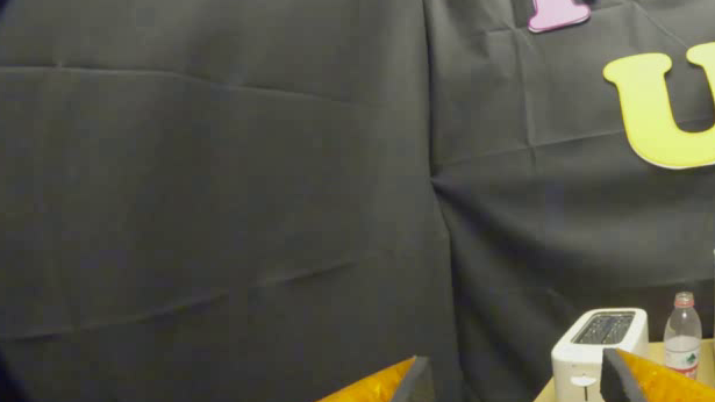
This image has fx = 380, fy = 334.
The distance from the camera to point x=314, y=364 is 66 cm.
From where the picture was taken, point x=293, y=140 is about 74 cm away.
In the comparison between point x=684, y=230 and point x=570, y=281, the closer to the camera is point x=684, y=230.
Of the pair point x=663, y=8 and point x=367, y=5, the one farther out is point x=367, y=5.
